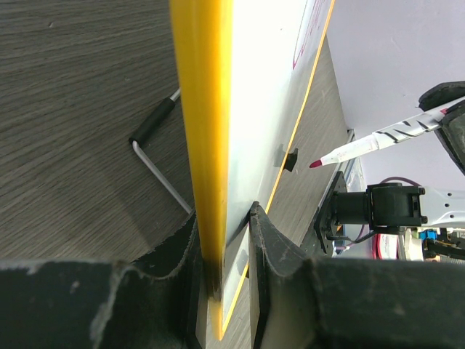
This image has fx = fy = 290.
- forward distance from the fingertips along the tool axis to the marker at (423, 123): 2.8 cm
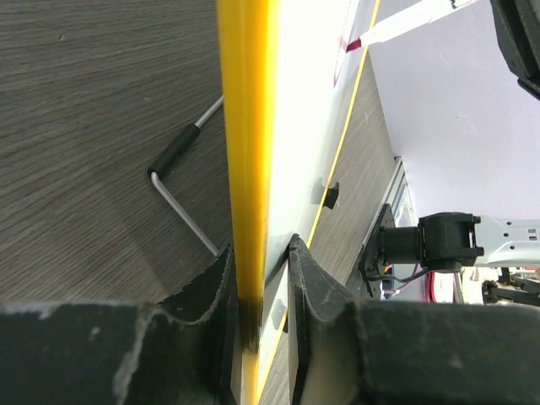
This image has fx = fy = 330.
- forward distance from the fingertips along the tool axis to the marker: 6.8 cm
